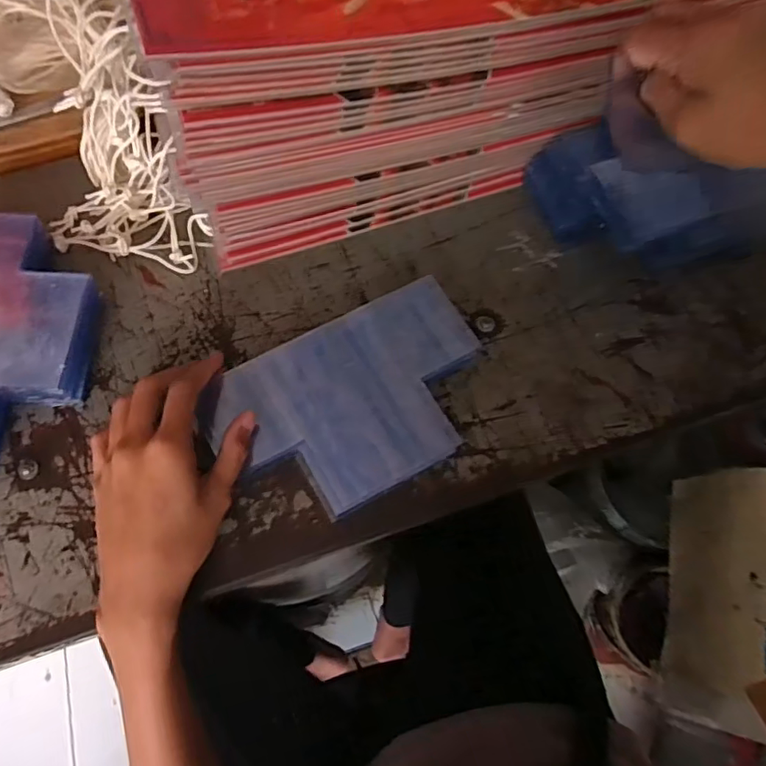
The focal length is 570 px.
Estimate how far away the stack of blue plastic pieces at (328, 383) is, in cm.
34.7
